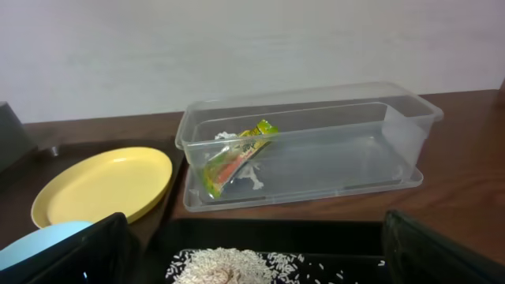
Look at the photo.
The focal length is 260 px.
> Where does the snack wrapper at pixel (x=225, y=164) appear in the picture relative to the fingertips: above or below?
above
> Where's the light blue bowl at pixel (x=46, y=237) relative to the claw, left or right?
left
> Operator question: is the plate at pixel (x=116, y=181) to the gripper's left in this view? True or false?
true
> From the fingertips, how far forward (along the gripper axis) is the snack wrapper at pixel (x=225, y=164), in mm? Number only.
219
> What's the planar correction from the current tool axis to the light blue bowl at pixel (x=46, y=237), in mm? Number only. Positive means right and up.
(-210, -126)
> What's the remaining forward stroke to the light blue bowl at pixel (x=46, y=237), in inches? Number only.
4.8
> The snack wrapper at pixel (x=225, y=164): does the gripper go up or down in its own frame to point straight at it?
down
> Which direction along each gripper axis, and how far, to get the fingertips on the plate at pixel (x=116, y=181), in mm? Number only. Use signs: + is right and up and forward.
(-211, -152, 262)
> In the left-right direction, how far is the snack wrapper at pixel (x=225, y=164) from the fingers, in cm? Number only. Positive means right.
-3.4
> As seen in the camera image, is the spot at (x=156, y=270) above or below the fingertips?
below
